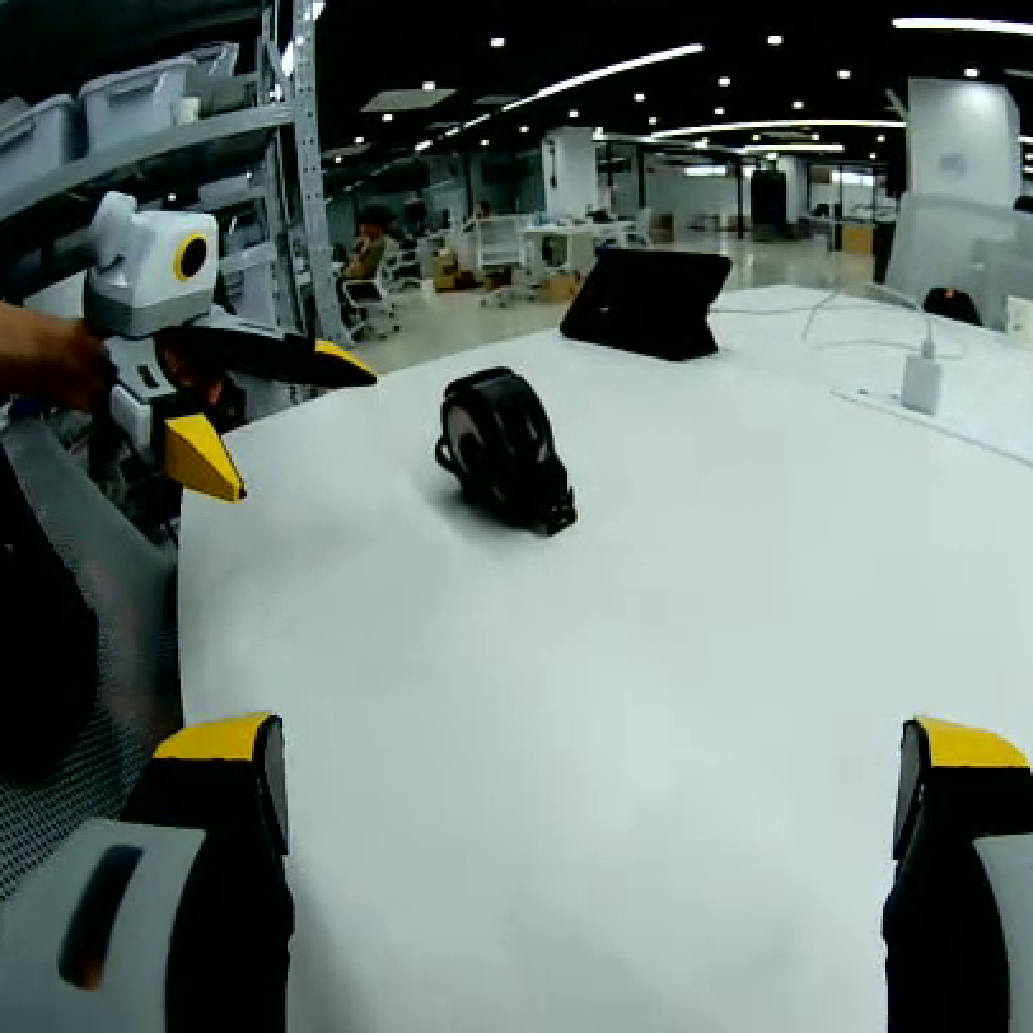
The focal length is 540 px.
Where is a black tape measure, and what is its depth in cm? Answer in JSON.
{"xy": [494, 446], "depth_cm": 31.6}
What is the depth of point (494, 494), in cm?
33.3
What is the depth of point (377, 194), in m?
5.026
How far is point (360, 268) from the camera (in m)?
4.160
